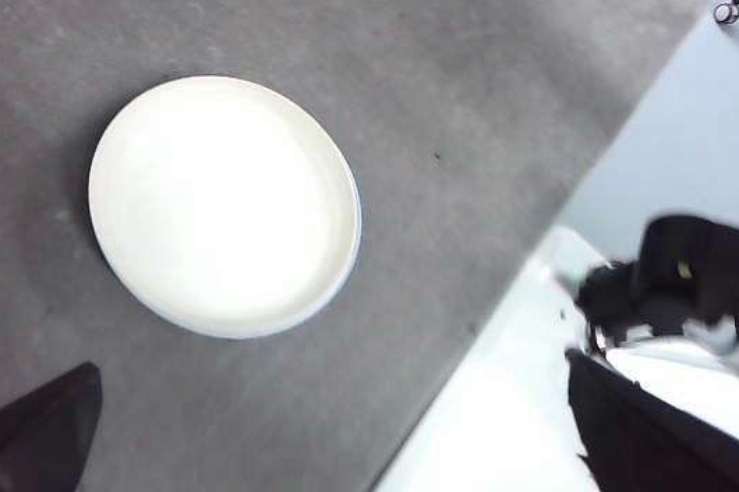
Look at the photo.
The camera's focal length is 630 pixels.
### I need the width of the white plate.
About 20.7cm.

